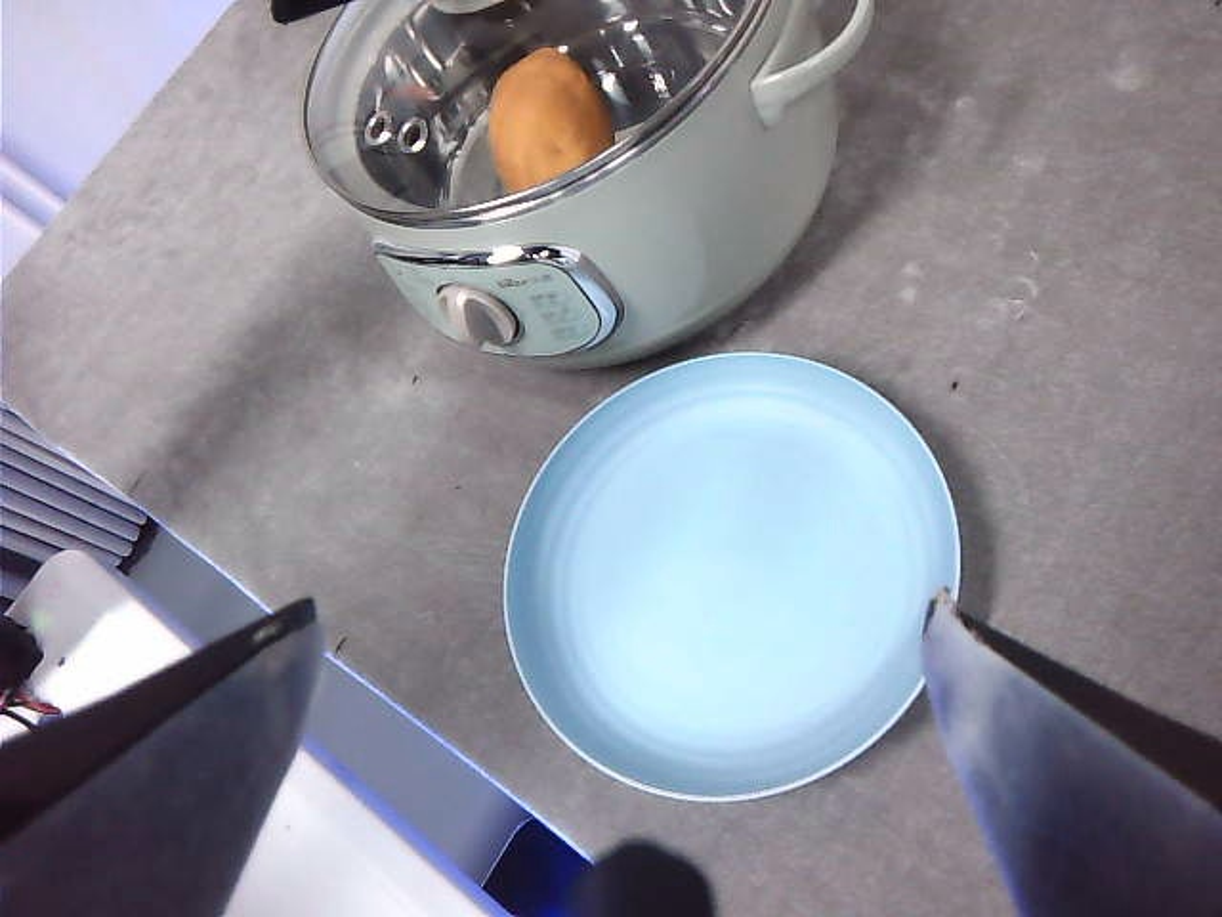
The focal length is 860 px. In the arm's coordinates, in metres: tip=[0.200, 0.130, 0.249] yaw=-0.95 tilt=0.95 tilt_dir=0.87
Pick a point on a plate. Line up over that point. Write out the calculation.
Plate: at (736, 539)
Going straight down, the gripper lands at: (825, 833)
Gap right in the picture ≈ -0.025 m
Gap up in the picture ≈ 0.121 m
Picture right, in the arm's axes = (cos(yaw), sin(yaw)) = (cos(-0.95), sin(-0.95)) = (0.582, -0.813)
Picture up, in the arm's axes = (-sin(yaw), cos(yaw)) = (0.813, 0.582)
Move = gap right · picture right + gap up · picture up = -0.025 · (0.582, -0.813) + 0.121 · (0.813, 0.582) = (0.084, 0.091) m
New position = tip + move = (0.200, 0.130) + (0.084, 0.091) = (0.284, 0.221) m
Length of the move = √(0.084² + 0.091²) = 0.124 m
Lined up before moving (within 0.02 m)? 0.124 ≥ 0.02, so no
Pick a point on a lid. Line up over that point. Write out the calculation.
Lid: at (405, 75)
Going straight down, the gripper lands at: (825, 833)
Gap right in the picture ≈ -0.170 m
Gap up in the picture ≈ 0.371 m
Picture right, in the arm's axes = (cos(yaw), sin(yaw)) = (cos(-0.95), sin(-0.95)) = (0.582, -0.813)
Picture up, in the arm's axes = (-sin(yaw), cos(yaw)) = (0.813, 0.582)
Move = gap right · picture right + gap up · picture up = -0.170 · (0.582, -0.813) + 0.371 · (0.813, 0.582) = (0.203, 0.354) m
New position = tip + move = (0.200, 0.130) + (0.203, 0.354) = (0.403, 0.484) m
Length of the move = √(0.203² + 0.354²) = 0.408 m
Lined up before moving (within 0.02 m)? 0.408 ≥ 0.02, so no
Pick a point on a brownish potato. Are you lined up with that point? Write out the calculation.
Brownish potato: at (548, 119)
Going straight down, the gripper lands at: (825, 833)
Gap right in the picture ≈ -0.084 m
Gap up in the picture ≈ 0.304 m
Picture right, in the arm's axes = (cos(yaw), sin(yaw)) = (cos(-0.95), sin(-0.95)) = (0.582, -0.813)
Picture up, in the arm's axes = (-sin(yaw), cos(yaw)) = (0.813, 0.582)
Move = gap right · picture right + gap up · picture up = -0.084 · (0.582, -0.813) + 0.304 · (0.813, 0.582) = (0.198, 0.245) m
New position = tip + move = (0.200, 0.130) + (0.198, 0.245) = (0.398, 0.375) m
Length of the move = √(0.198² + 0.245²) = 0.315 m
Lined up (within 0.02 m)? 0.315 ≥ 0.02, so no
